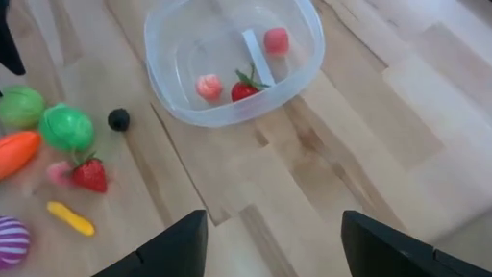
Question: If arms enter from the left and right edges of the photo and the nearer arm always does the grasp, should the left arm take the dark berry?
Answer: yes

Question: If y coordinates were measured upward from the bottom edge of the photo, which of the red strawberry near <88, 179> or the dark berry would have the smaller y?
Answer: the red strawberry

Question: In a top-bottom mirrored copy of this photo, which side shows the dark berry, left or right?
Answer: left

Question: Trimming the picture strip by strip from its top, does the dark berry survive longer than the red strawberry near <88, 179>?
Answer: no

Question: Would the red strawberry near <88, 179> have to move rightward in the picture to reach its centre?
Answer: yes

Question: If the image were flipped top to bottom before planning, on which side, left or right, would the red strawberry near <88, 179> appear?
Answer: left

